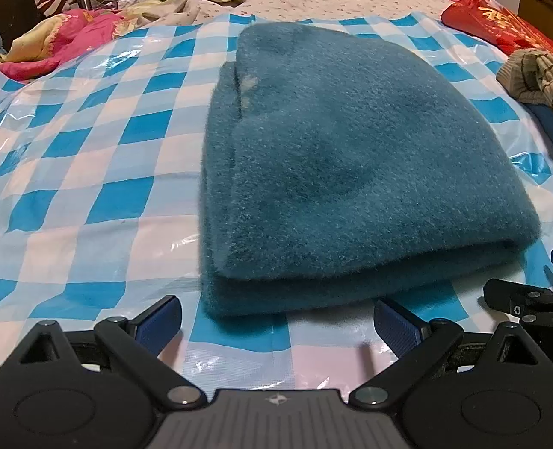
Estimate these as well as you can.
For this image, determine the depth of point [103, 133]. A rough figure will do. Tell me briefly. Point [103, 133] appears at a camera distance of 313 mm.
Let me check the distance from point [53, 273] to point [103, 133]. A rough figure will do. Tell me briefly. As the crow flies, point [53, 273] to point [103, 133] is 184 mm.
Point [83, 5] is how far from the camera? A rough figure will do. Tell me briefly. From the viewpoint of this photo, point [83, 5] is 1015 mm away.
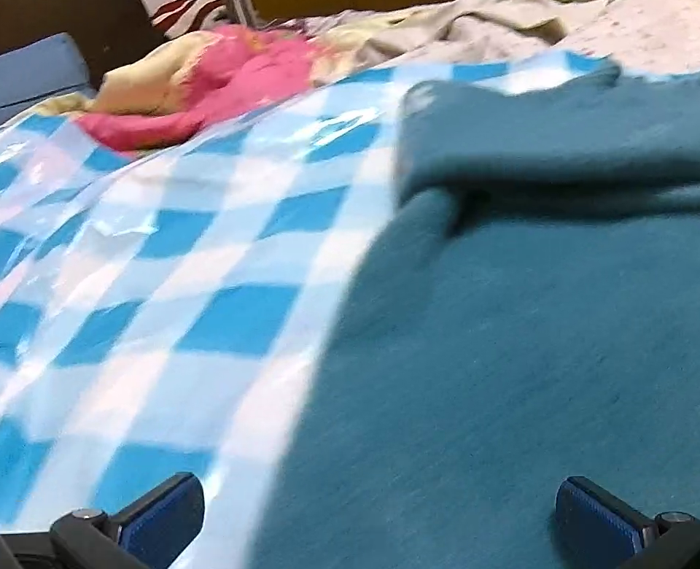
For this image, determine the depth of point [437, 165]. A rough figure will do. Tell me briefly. Point [437, 165] appears at a camera distance of 264 mm.
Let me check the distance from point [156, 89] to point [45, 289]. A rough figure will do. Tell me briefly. As the crow flies, point [156, 89] to point [45, 289] is 430 mm.
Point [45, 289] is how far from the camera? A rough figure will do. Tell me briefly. From the viewpoint of this photo, point [45, 289] is 355 mm away.
